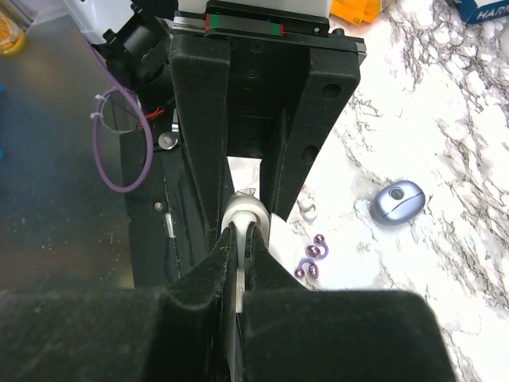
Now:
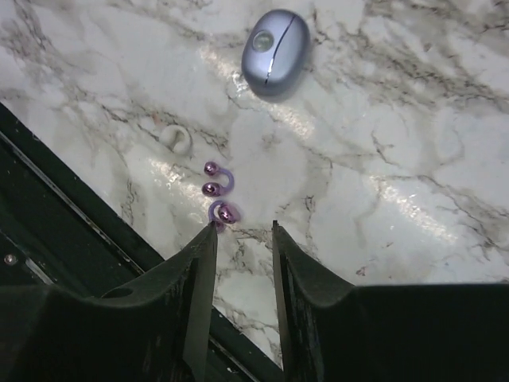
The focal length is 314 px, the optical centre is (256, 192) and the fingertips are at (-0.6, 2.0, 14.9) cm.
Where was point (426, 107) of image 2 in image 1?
[469, 291]
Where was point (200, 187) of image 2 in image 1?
[306, 245]
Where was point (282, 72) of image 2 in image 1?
[396, 216]
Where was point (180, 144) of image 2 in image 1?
[309, 213]
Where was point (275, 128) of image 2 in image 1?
[371, 242]
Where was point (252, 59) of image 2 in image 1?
[384, 198]
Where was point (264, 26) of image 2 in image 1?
[401, 186]
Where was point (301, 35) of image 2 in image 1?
[419, 204]
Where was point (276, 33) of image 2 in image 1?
[406, 195]
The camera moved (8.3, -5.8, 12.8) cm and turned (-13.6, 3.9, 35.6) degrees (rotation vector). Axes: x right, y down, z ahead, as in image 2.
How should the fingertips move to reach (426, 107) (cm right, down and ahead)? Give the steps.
Match in image 1: (469, 291)
Lens distortion: small
Corrected for the turn = (469, 291) rotated by (13.6, -3.9, -35.6) degrees = (436, 87)
Disparity in y = 87 − 107 = -20 px
Pixels from centre = 87 − 192 = -105 px
Depth = (focal length × move down − pixels from centre × move ahead) / disparity = (314 × (-5.8) − (-105) × 12.8) / (-20) = (-1821.2 − (-1344)) / (-20) = -477.2 / (-20) = 23.9 cm
Right of the camera ≈ 13.1 cm
Down from the camera ≈ -6.6 cm
From the fingertips = (right, down, depth) − fingertips = (13.1, -6.6, 23.9) − (-0.6, 2.0, 14.9) = (13.7, -8.6, 9.0) cm
Between the fingers? no
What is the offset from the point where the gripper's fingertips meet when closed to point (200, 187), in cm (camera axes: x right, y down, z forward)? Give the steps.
Match in image 1: (306, 245)
Lens distortion: small
Corrected for the turn = (306, 245) rotated by (13.6, -3.9, -35.6) degrees = (284, 142)
Disparity in x = 284 − 200 = 84 px
Pixels from centre = 284 − 256 = 28 px
Depth = (focal length × move right − pixels from centre × move ahead) / disparity = (314 × 8.3 − 28 × 12.8) / 84 = (2606.2 − 358.4) / 84 = 2247.8 / 84 = 26.8 cm
Right of the camera = (x − centre x) × depth / focal length = (200 − 256) × 26.8 / 314 = -4.8 cm
Down from the camera = (y − centre y) × depth / focal length = (187 − 192) × 26.8 / 314 = -0.4 cm
From the fingertips = (right, down, depth) − fingertips = (-4.8, -0.4, 26.8) − (-0.6, 2.0, 14.9) = (-4.2, -2.4, 11.9) cm
Between the fingers? no
